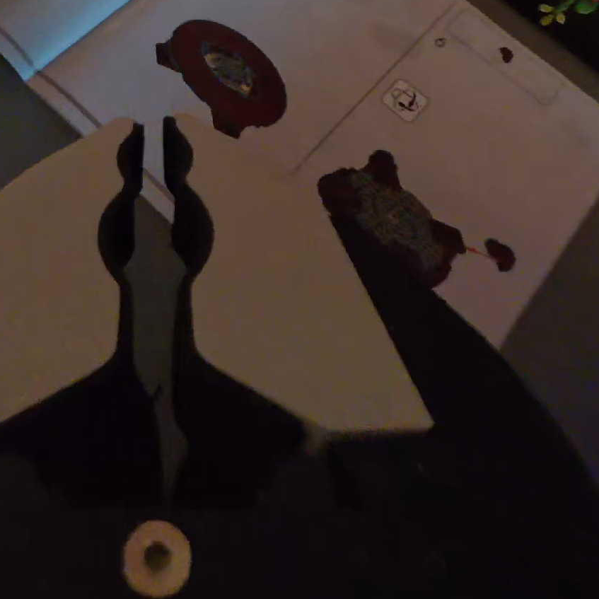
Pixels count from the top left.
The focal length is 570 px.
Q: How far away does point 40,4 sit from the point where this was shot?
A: around 7.8 inches
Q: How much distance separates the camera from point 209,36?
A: around 8.7 inches
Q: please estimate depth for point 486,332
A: around 9.4 inches
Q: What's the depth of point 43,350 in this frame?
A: around 2.8 inches
